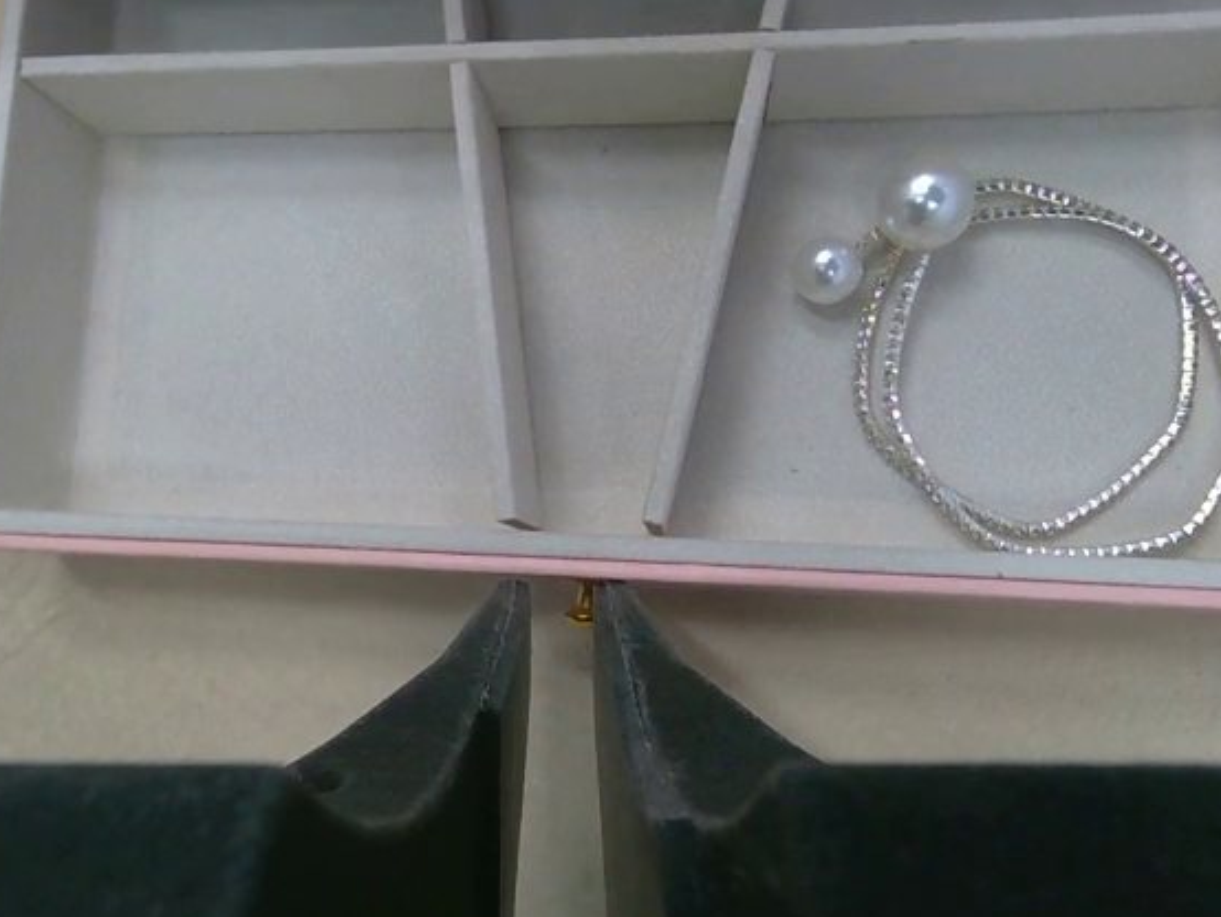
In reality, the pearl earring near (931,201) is 3.0 in wide.
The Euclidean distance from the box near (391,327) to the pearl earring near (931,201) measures 3.8 in.
